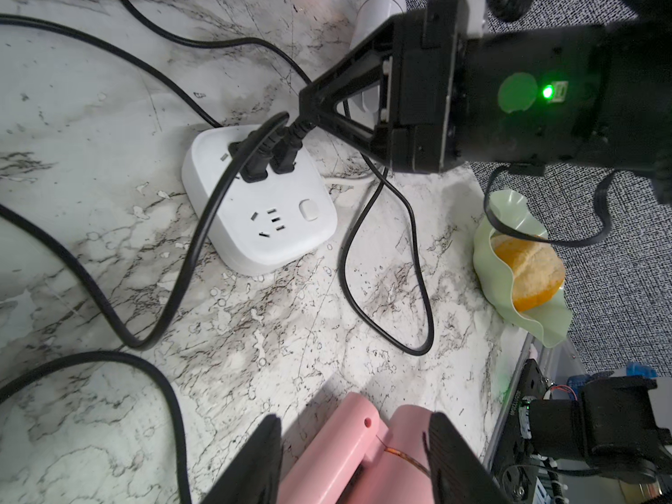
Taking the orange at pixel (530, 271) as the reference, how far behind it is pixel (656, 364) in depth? 14.6 centimetres
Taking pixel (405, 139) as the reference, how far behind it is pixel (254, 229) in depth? 6.3 centimetres
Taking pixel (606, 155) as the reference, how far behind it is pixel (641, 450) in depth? 14.8 centimetres
